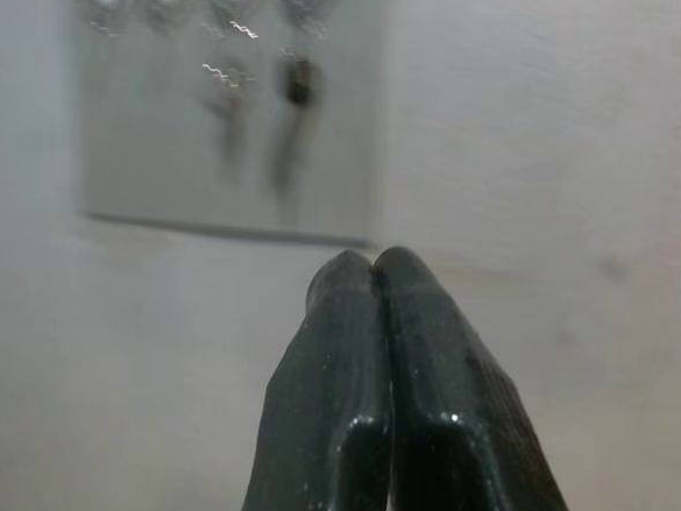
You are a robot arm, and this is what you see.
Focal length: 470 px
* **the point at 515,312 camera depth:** 387 mm
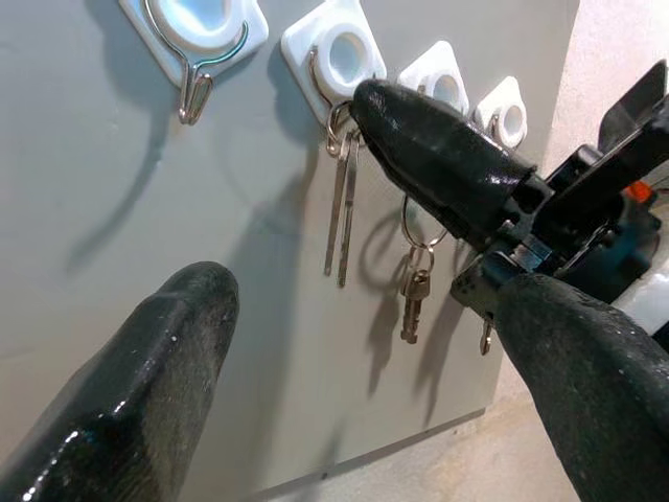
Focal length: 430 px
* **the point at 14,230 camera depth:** 122 mm
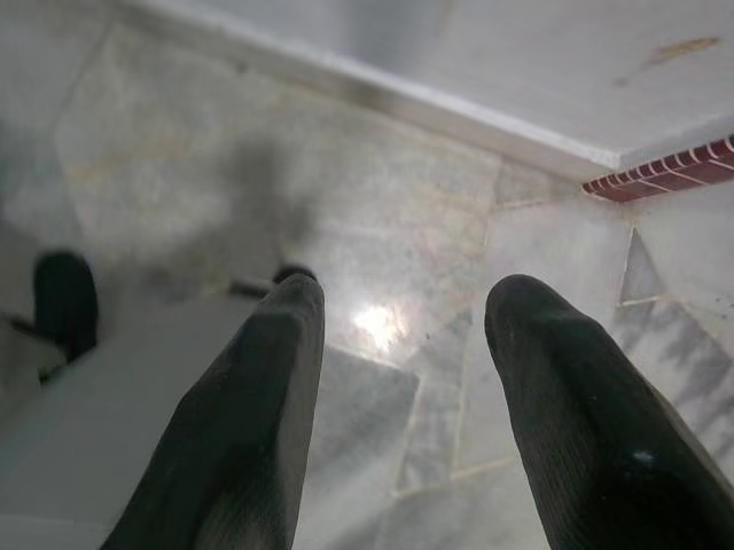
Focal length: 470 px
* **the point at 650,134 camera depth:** 472 mm
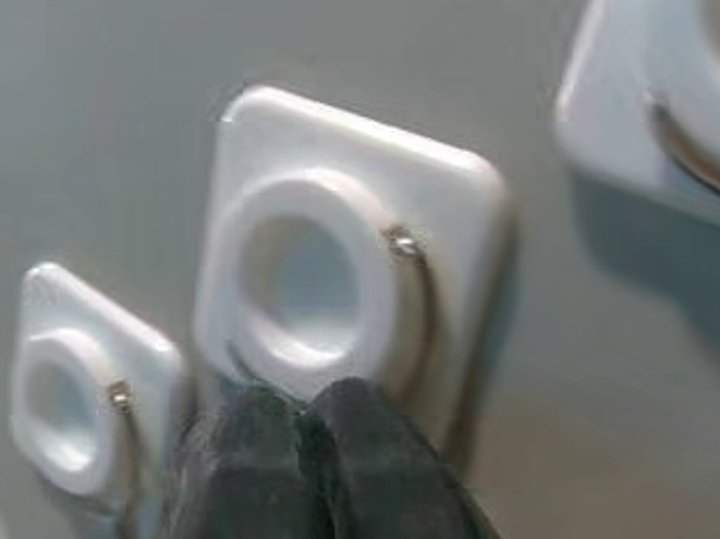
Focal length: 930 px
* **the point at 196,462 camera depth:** 83 mm
